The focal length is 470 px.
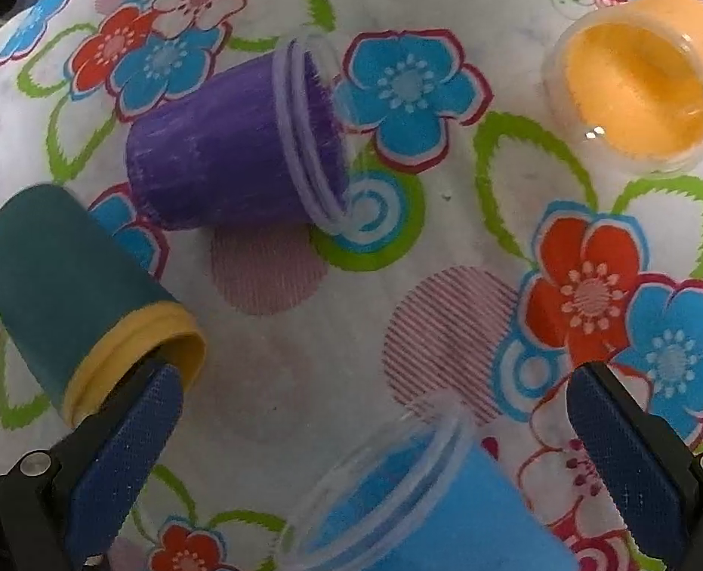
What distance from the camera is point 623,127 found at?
0.184m

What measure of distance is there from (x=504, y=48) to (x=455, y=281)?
4.84 inches

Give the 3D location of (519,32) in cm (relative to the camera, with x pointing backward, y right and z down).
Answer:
(-20.4, 8.7, -13.0)

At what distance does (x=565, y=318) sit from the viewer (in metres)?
0.175

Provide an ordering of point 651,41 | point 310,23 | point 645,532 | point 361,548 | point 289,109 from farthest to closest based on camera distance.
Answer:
1. point 310,23
2. point 651,41
3. point 289,109
4. point 361,548
5. point 645,532

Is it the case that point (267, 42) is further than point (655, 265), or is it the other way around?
point (267, 42)

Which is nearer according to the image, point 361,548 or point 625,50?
point 361,548

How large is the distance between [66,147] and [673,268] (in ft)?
1.057

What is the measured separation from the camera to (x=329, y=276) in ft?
0.624

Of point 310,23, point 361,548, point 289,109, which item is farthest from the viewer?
point 310,23

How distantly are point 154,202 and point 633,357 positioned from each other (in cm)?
20.1

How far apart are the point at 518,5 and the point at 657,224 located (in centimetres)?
13.9

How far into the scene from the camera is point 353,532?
10.4 centimetres

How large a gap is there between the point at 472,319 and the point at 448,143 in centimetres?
7.8

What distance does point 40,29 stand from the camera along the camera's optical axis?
255 mm

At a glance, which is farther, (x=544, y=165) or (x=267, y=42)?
(x=267, y=42)

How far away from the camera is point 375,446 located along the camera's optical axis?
0.171m

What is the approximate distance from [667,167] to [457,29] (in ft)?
0.421

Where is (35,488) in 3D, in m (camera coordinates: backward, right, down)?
(-0.063, -0.056, 0.038)

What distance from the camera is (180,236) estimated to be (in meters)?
0.203

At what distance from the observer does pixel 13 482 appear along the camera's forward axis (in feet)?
0.206

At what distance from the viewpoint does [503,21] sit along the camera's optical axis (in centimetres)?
20.6

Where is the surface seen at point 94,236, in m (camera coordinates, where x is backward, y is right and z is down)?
(-0.158, -0.099, -0.016)
